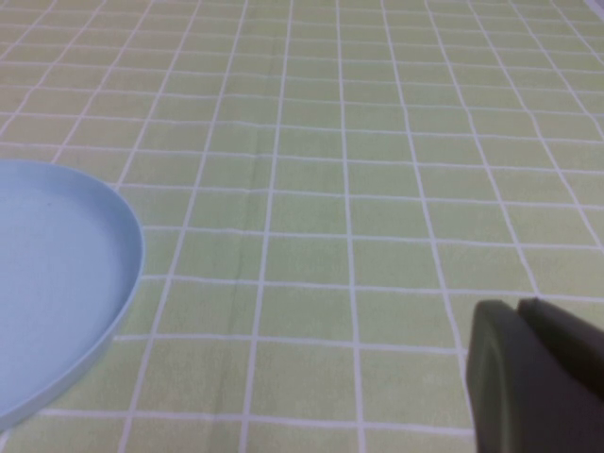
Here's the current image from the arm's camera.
Taking 100 centimetres as the threshold, is the spot at (283, 47) beyond it from the camera? (Y/N)
N
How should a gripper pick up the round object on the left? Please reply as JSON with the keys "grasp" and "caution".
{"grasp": "pinch the rim from the side with one finger above and one below", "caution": "keep it level and grip gently so it doesn't tip or slip"}
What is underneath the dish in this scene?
A surface with a grid pattern
Tell me the distance between the blue plate near (47, 274) and the spot at (272, 15). In centimeters, please.
40.7 centimetres
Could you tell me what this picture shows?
A light blue round plate, partly out of view, sits on a pale greenish surface with a grid of white lines, with a dark gripper finger at the lower right.
